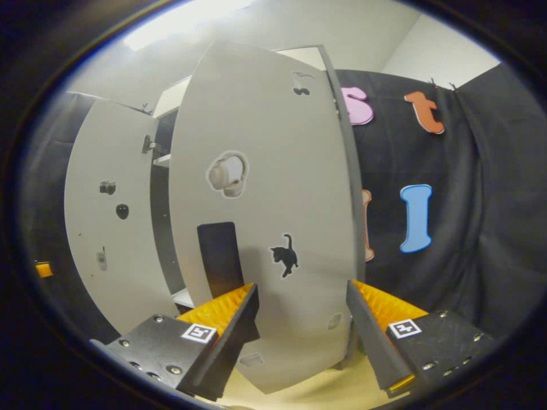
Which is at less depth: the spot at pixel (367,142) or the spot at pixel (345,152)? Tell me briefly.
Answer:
The spot at pixel (345,152), it seems.
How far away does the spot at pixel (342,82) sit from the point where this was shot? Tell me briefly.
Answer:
Close to 61.5 cm.
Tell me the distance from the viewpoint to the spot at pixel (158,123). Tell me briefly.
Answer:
The spot at pixel (158,123) sits about 41.3 cm away.
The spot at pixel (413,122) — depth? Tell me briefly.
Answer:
The spot at pixel (413,122) sits about 53.5 cm away.
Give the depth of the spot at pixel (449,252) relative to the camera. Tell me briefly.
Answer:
I'd estimate 49.8 cm.
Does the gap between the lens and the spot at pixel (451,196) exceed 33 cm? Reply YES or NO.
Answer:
YES
